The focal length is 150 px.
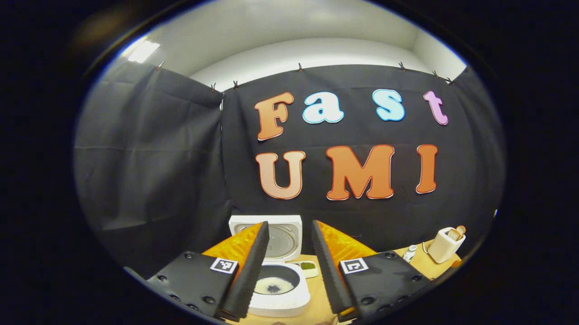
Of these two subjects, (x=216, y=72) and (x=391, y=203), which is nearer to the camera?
(x=391, y=203)

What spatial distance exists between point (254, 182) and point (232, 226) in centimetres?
58.2

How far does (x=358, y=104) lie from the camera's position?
0.681 meters

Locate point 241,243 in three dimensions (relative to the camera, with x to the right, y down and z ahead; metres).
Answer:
(-0.044, 0.080, 0.106)

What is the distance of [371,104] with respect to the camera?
0.650 metres

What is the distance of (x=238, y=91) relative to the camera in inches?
41.61

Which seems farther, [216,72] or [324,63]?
[216,72]

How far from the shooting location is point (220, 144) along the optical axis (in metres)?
1.036

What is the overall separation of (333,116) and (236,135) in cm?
70.8

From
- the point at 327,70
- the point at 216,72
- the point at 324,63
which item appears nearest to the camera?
the point at 327,70

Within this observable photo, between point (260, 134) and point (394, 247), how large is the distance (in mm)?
1199

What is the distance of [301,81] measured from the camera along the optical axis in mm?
836

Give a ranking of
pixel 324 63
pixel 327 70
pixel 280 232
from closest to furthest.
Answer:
1. pixel 280 232
2. pixel 327 70
3. pixel 324 63

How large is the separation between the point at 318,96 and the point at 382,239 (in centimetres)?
104.4

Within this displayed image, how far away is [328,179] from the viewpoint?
2.367 feet

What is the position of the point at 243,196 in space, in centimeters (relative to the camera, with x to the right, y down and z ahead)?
(-34.1, 27.0, 100.1)

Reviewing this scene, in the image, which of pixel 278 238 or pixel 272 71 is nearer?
pixel 278 238

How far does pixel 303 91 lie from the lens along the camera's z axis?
824 mm

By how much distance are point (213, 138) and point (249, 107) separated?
383 millimetres

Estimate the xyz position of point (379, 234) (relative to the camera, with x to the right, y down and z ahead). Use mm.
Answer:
(504, 448, 604)

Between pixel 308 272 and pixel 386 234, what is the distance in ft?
1.591

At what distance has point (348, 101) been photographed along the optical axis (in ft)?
2.307

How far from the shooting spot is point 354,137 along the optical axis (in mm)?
679
